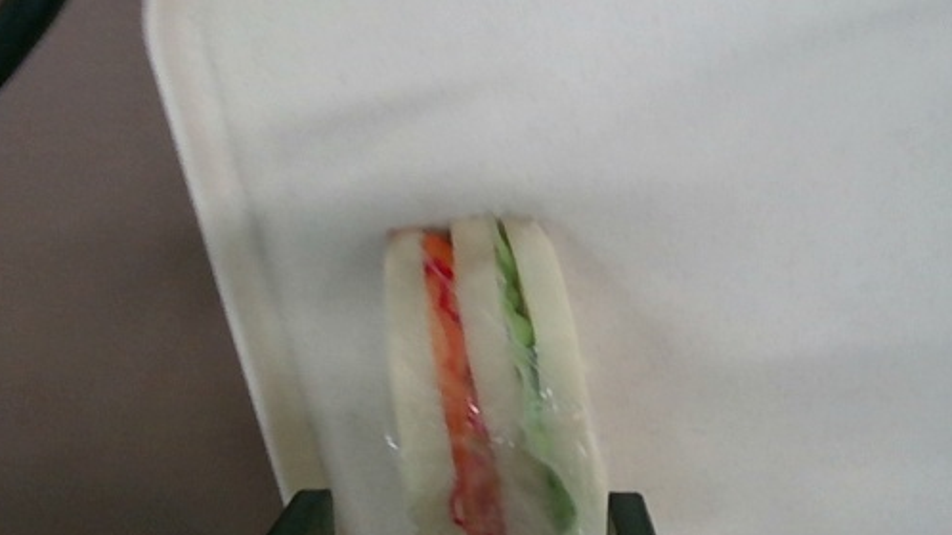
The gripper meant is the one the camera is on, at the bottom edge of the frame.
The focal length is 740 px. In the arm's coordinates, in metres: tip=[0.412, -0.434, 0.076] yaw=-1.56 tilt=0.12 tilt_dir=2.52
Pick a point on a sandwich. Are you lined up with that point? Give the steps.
Sandwich: pixel (486, 446)
Where the gripper would land: (481, 488)
Offset right in the image ≈ 0.001 m
Offset up in the image ≈ 0.008 m
Image right, in the arm's axes = (cos(yaw), sin(yaw)) = (cos(-1.56), sin(-1.56)) = (0.011, -1.000)
Image up, in the arm's axes = (-sin(yaw), cos(yaw)) = (1.000, 0.011)
Move = offset right × image right + offset up × image up = 0.001 × (0.011, -1.000) + 0.008 × (1.000, 0.011) = (0.008, -0.001) m
Goal = tip + move = (0.412, -0.434) + (0.008, -0.001) = (0.420, -0.435) m
Length of the move = √(0.008² + (-0.001)²) = 0.008 m
Lined up (within 0.02 m)? 0.008 < 0.02, so yes
